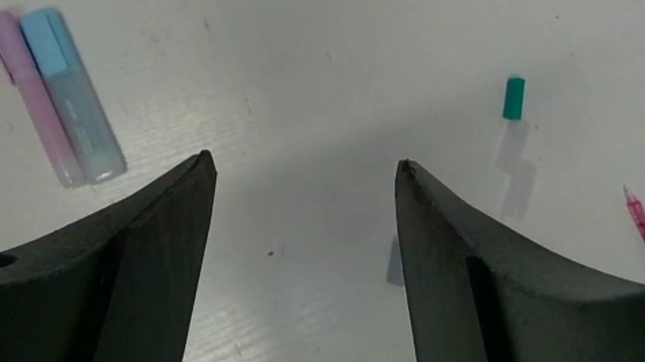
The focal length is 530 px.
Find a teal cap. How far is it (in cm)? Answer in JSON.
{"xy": [512, 110], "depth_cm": 39.1}
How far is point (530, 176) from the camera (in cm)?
39.0
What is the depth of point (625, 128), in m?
0.406
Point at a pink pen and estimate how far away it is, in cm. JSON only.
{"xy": [4, 30], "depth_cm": 33.9}
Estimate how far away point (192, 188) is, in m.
0.126
